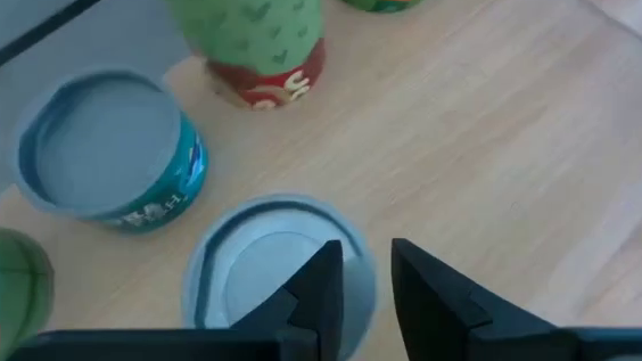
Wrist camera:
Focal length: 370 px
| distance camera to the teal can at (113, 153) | 0.147 m |
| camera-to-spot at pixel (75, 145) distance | 0.149 m |
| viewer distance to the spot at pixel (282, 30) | 0.137 m |
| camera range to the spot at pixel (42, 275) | 0.156 m |
